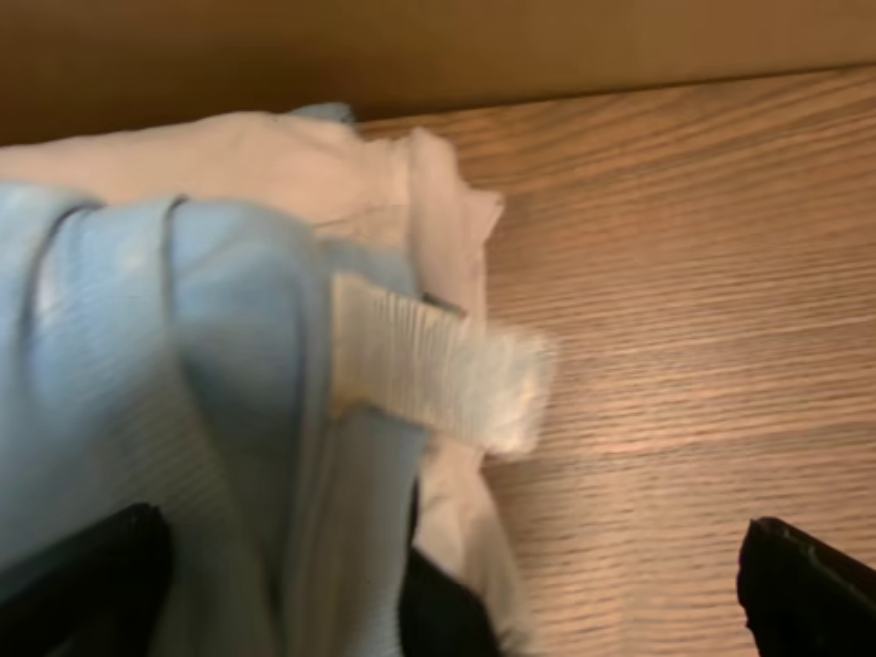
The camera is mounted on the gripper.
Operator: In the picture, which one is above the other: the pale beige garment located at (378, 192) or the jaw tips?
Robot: the pale beige garment located at (378, 192)
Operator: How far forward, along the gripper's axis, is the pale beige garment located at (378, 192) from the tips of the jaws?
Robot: 13.4 cm
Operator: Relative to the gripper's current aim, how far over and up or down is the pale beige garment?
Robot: 2.8 cm to the left; 2.5 cm up
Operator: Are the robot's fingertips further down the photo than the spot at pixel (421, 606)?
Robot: no
